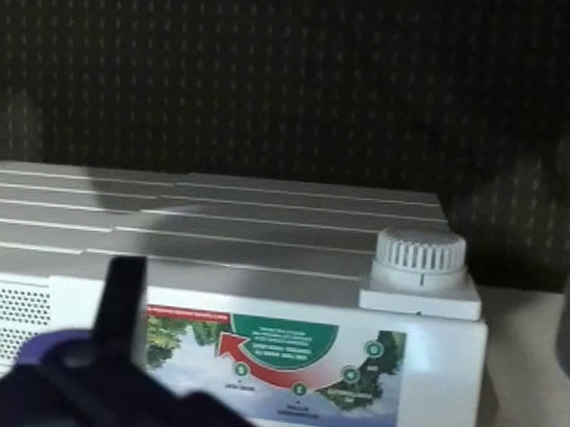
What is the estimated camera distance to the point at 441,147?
1154mm

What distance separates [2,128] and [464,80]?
0.730m

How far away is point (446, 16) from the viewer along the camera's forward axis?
1.112 m

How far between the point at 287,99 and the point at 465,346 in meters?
0.697

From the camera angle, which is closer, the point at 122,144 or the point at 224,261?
the point at 224,261

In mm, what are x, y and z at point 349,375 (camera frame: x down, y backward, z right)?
(113, -540, 44)

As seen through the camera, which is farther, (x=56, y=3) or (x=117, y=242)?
(x=56, y=3)

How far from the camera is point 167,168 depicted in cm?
120.3

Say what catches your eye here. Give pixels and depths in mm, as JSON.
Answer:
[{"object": "radiator", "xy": [264, 241], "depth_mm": 694}]

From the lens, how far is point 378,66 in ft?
3.726

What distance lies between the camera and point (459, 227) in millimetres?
1177

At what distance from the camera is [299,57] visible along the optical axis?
1143 mm

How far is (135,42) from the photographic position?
1163mm

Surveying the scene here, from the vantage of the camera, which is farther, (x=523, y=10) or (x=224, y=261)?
(x=523, y=10)

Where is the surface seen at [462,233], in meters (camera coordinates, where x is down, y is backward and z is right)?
(0.030, -1.178, 0.265)

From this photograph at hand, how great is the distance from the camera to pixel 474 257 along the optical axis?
3.885 ft

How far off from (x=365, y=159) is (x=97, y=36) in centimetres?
45.6

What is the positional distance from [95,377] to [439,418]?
0.462 m
